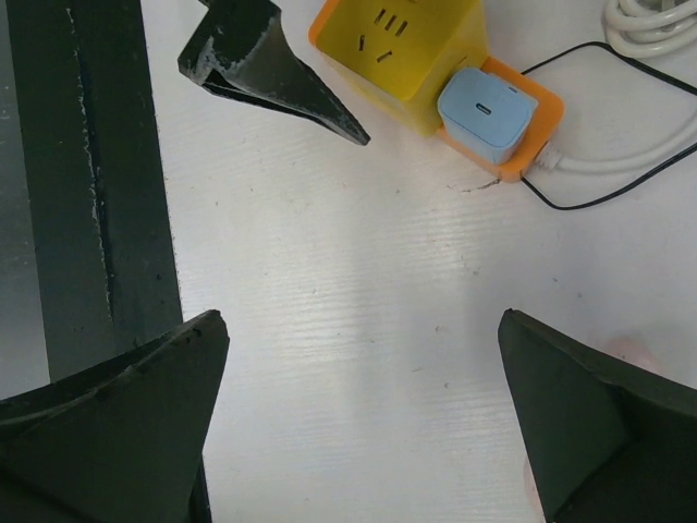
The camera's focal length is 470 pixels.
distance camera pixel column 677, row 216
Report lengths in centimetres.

25.8 centimetres

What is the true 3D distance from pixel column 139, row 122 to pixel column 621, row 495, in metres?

0.378 metres

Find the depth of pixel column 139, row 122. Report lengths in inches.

14.2 inches

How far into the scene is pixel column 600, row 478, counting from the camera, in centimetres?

8.4 centimetres

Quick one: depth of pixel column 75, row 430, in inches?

2.9 inches

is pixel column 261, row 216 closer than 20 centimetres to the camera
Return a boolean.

false

